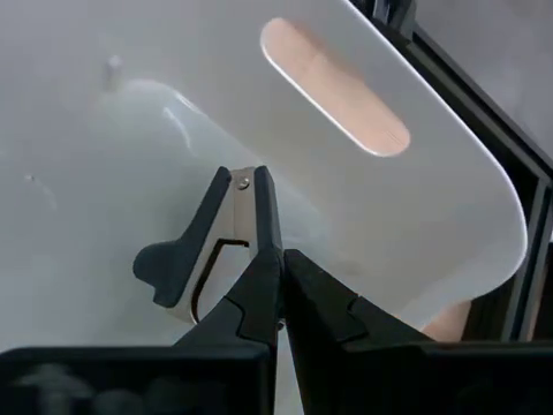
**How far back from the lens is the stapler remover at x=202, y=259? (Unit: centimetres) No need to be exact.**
about 13cm

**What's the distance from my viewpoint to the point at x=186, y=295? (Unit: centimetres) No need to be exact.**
about 12cm

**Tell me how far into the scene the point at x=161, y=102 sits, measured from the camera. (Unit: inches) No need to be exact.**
about 6in

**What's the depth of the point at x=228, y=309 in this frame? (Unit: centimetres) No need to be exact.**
about 7cm

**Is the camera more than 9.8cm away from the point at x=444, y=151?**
yes

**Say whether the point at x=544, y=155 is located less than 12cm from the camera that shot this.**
no

